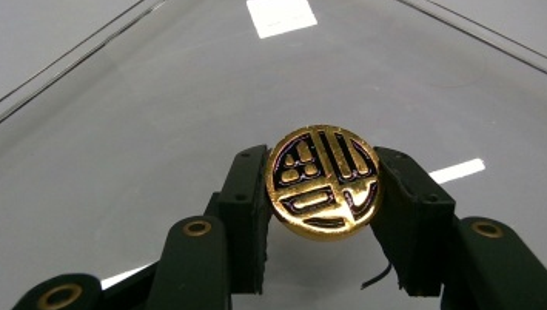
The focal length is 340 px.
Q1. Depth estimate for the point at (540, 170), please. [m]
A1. 0.145m

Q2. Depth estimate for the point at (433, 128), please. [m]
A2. 0.155m

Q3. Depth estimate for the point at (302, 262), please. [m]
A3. 0.128m

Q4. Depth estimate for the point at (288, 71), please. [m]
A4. 0.170m

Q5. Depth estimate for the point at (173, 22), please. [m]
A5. 0.184m

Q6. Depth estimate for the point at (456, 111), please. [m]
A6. 0.159m

